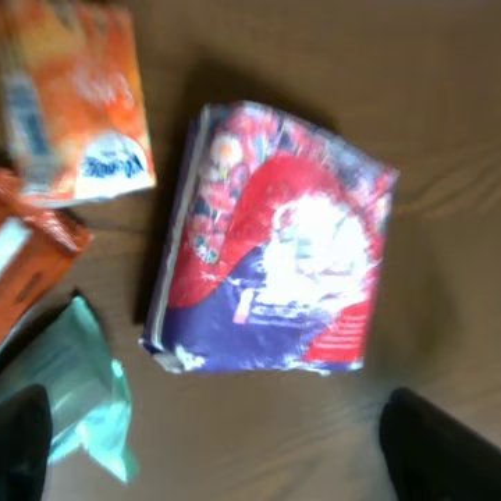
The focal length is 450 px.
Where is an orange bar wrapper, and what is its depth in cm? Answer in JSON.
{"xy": [60, 42], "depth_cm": 15.9}
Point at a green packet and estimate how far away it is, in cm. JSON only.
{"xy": [66, 362], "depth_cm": 18.8}
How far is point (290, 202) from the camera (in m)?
0.205
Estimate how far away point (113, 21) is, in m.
0.176
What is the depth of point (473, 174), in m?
0.435
